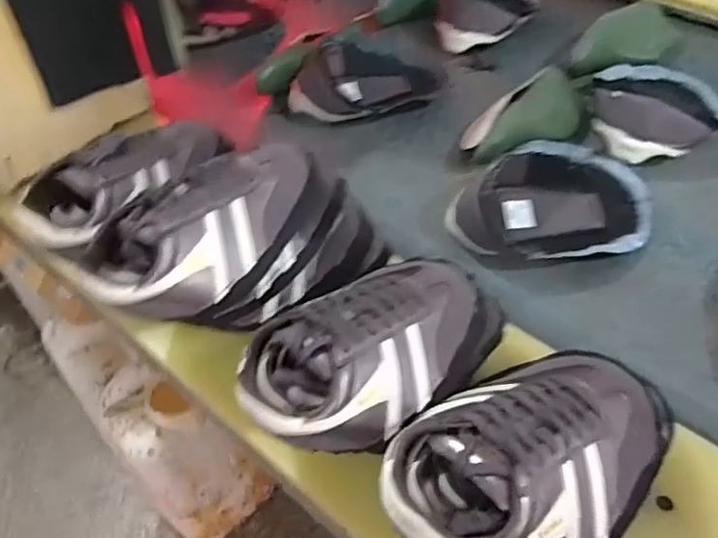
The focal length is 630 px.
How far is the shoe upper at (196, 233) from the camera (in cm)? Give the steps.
Edge pixels: (103, 304), (305, 152)
True size ≈ 23.2 cm
Size in pixels = √((305 − 103)² + (304 − 152)²) = 253 px
Depth = focal length × true size / size in pixels = 630 × 23.2 / 253 = 57.8 cm
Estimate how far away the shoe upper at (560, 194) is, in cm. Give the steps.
Edge pixels: (445, 213), (651, 211)
True size ≈ 24.9 cm
Size in pixels = √((651 − 445)² + (213 − 211)²) = 206 px
Depth = focal length × true size / size in pixels = 630 × 24.9 / 206 = 76.2 cm
